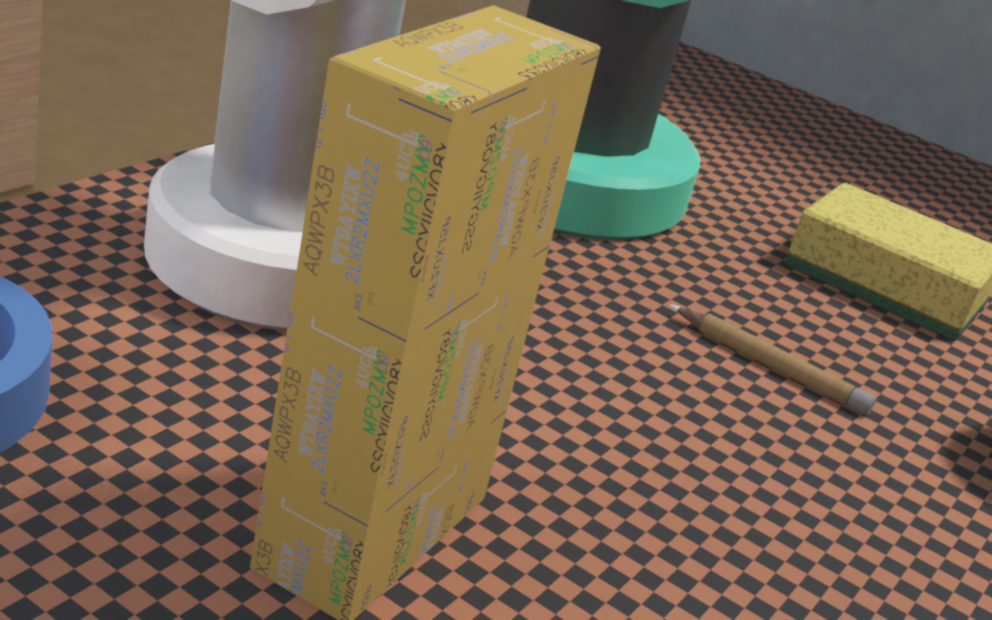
Which is nearer to us in this shot, the pen at [780, 360] or the spot at pixel [863, 201]? Answer: The pen at [780, 360] is closest.
How far is the box at [413, 294] from me, looking through this camera? Answer: It's 349 millimetres away.
distance camera the sponge at [894, 260] Answer: Around 668 millimetres.
The spot at pixel [384, 30] vs the spot at pixel [343, 468]: is the first one nearer the camera? (Y/N) Answer: N
How far away from the viewer does the spot at pixel [157, 176] sit? Answer: It's roughly 564 millimetres from the lens.
